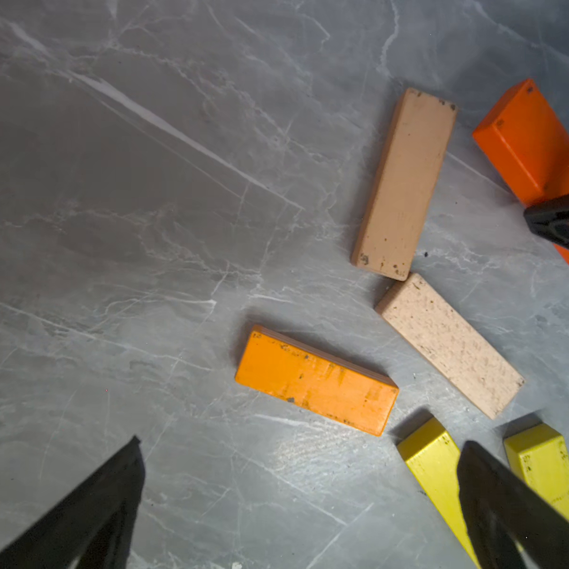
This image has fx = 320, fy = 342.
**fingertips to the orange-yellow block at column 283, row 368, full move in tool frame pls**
Left: 11 millimeters; down: 27 millimeters; forward: 68 millimeters

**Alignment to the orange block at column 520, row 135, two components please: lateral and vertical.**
Right: 100 millimeters; up: 78 millimeters

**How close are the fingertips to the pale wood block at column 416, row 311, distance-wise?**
About 102 millimeters

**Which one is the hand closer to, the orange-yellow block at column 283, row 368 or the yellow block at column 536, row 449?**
The orange-yellow block

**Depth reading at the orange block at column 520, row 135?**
About 147 millimeters

